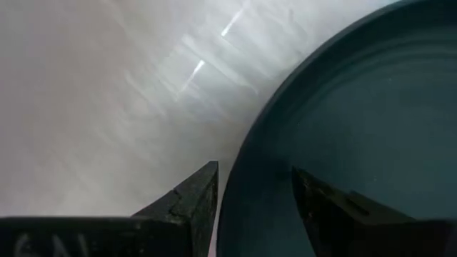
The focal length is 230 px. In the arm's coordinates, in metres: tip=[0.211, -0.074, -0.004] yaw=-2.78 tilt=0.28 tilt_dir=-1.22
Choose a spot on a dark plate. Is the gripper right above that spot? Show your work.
Dark plate: pixel (355, 123)
Spot straight below the gripper: (251, 167)
Offset right in the picture: about 0.051 m
Offset up in the picture: about 0.021 m
Picture right, in the arm's axes = (cos(yaw), sin(yaw)) = (cos(-2.78), sin(-2.78)) = (-0.935, -0.354)
Picture up, in the arm's axes = (-sin(yaw), cos(yaw)) = (0.354, -0.935)
Move = offset right * picture right + offset up * picture up = 0.051 * (-0.935, -0.354) + 0.021 * (0.354, -0.935) = (-0.040, -0.038) m
Goal = tip + move = (0.211, -0.074) + (-0.040, -0.038) = (0.171, -0.112) m
Length of the move = sqrt((-0.040)^2 + (-0.038)^2) = 0.055 m
Lined up (within 0.02 m)? 0.055 >= 0.02, so no
